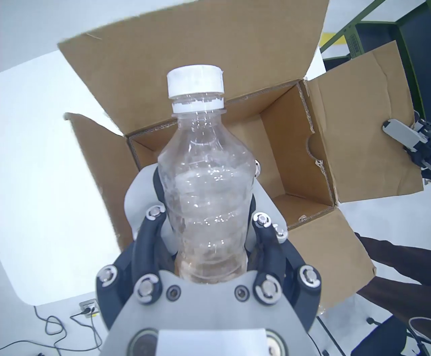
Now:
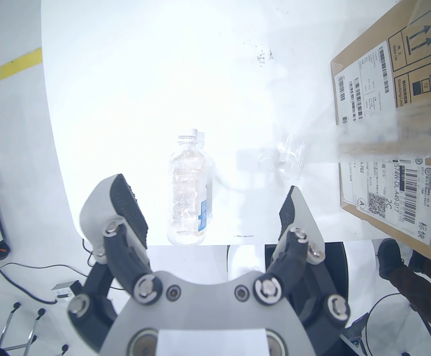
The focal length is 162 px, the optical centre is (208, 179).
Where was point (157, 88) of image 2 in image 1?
[57, 180]
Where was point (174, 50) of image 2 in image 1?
[65, 154]
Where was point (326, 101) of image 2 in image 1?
hidden
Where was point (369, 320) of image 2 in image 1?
hidden
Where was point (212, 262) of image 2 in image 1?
hidden
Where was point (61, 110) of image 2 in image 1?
out of view
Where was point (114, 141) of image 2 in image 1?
[33, 223]
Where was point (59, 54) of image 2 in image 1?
out of view
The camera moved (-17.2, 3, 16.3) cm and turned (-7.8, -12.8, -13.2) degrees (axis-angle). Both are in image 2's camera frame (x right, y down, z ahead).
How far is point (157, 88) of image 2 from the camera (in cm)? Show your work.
Same point in image 1: (57, 180)
Lens distortion: too large to triangulate
Estimated depth: about 26.9 cm
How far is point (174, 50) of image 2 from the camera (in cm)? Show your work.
Same point in image 1: (65, 154)
Lens distortion: too large to triangulate
Estimated depth: about 25.5 cm
